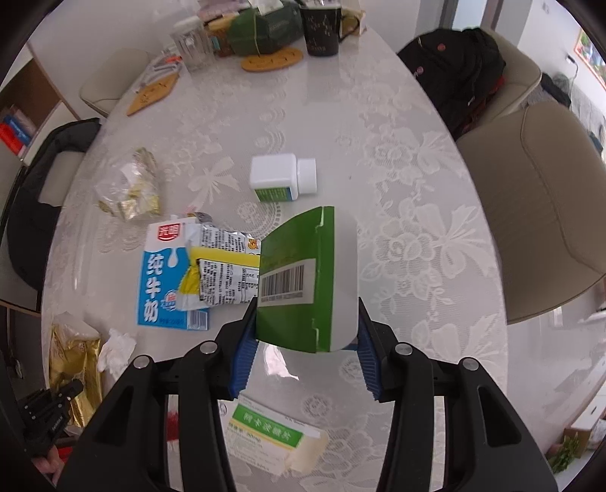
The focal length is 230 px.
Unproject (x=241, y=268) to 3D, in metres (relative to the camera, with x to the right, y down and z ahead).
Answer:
(-0.058, 0.019, 0.196)

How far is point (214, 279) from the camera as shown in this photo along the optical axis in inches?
7.06

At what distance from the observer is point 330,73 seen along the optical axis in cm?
34.8

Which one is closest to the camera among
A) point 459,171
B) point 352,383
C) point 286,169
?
point 352,383

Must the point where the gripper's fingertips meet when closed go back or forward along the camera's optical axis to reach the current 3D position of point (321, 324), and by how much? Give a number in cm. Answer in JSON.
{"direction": "back", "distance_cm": 5.8}

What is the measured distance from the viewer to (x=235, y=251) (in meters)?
0.20

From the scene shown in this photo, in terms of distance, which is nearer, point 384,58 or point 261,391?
point 261,391

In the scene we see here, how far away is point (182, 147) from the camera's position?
30.2 centimetres

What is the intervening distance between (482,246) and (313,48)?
0.48 meters

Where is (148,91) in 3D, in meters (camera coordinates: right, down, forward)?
(-0.420, -0.408, 0.399)

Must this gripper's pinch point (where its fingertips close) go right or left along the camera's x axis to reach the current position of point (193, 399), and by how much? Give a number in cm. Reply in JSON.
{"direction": "left", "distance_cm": 3.3}

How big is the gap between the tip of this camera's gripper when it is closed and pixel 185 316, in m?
0.12

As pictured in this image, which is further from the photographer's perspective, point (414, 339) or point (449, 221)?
point (449, 221)

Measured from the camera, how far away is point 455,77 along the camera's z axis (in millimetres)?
443

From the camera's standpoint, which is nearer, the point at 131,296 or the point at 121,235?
the point at 131,296

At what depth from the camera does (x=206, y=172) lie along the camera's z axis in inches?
10.94

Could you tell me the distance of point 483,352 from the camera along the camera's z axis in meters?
0.18

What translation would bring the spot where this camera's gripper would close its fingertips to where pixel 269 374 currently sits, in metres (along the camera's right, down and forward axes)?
(-0.037, 0.082, 0.064)

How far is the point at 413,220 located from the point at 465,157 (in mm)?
368

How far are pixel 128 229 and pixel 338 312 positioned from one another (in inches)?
12.88

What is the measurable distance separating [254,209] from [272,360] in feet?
0.52

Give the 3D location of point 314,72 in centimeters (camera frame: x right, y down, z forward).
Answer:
(1.1, -33.2, 35.2)

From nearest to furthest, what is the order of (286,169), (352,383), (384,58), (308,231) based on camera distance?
(308,231), (352,383), (286,169), (384,58)

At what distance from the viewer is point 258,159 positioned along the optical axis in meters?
0.22

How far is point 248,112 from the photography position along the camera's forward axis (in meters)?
0.32

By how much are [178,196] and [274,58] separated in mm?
368

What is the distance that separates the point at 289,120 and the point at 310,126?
0.116ft
